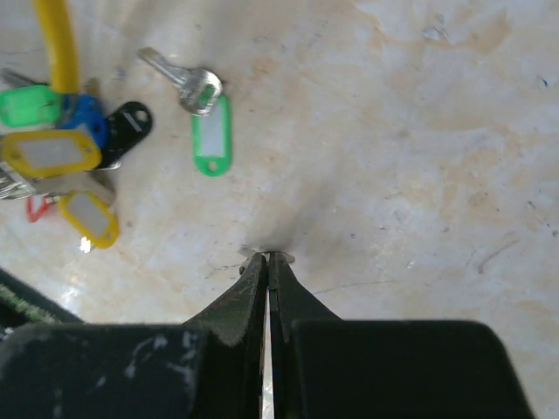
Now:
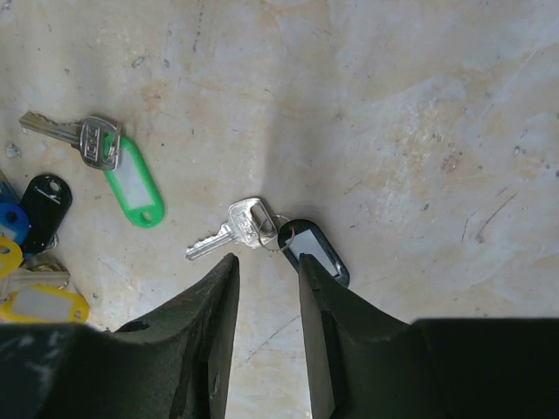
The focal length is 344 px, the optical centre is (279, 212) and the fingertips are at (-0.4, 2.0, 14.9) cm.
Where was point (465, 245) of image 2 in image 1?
[467, 272]
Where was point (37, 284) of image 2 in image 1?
[92, 193]
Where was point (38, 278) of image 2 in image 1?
[94, 189]
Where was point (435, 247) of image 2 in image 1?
[443, 266]
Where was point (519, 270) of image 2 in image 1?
[503, 305]
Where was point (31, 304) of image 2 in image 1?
[82, 207]
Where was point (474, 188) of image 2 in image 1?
[488, 226]
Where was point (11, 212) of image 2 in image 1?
[97, 124]
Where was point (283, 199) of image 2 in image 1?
[334, 187]
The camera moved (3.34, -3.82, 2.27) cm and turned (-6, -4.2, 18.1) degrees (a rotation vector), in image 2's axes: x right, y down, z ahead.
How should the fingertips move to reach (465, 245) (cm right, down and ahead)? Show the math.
Match in image 1: (467, 272)
Lens distortion: small
With the camera's turn undone = (467, 272) rotated by (6, 4.2, -18.1) degrees = (504, 170)
Disparity in y = 170 − 245 = -75 px
Pixels from centre = 170 − 212 = -42 px
Depth = (focal length × move down − pixels from centre × move ahead) / disparity = (344 × (-3.82) − (-42) × 2.27) / (-75) = (-1314.08 − (-95.34)) / (-75) = -1218.74 / (-75) = 16.2 cm
Right of the camera = (x − centre x) × depth / focal length = (465 − 279) × 16.2 / 344 = 8.8 cm
Down from the camera = (y − centre y) × depth / focal length = (245 − 212) × 16.2 / 344 = 1.6 cm
Offset = (right, down, depth) − fingertips = (8.8, 1.6, 16.2) − (-0.4, 2.0, 14.9) = (9.2, -0.4, 1.3) cm
Is that point where the fingertips would close? no
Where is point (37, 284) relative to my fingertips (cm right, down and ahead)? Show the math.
Match in image 1: (92, 193)
Lens distortion: small
With the camera's turn undone = (92, 193) rotated by (6, 4.2, -18.1) degrees = (120, 212)
Disparity in x = 120 − 37 = 83 px
Pixels from centre = 120 − 279 = -159 px
Depth = (focal length × move right − pixels from centre × move ahead) / disparity = (344 × 3.34 − (-159) × 2.27) / 83 = (1148.96 − (-360.93)) / 83 = 1509.89 / 83 = 18.2 cm
Right of the camera ≈ -13.0 cm
Down from the camera ≈ 3.9 cm
Offset = (right, down, depth) − fingertips = (-13.0, 3.9, 18.2) − (-0.4, 2.0, 14.9) = (-12.6, 1.9, 3.3) cm
Is that point where the fingertips would close? no
